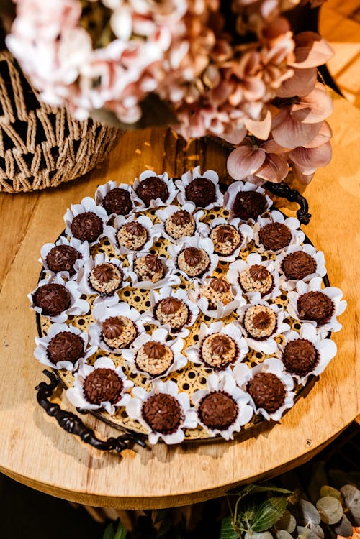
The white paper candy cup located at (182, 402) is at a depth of 0.56 m.
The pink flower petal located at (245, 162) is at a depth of 0.62 m.
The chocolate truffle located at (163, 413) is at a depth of 0.55 m.
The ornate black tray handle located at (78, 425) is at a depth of 0.55 m.
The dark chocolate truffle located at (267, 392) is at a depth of 0.56 m.
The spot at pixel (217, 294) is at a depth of 0.61 m.
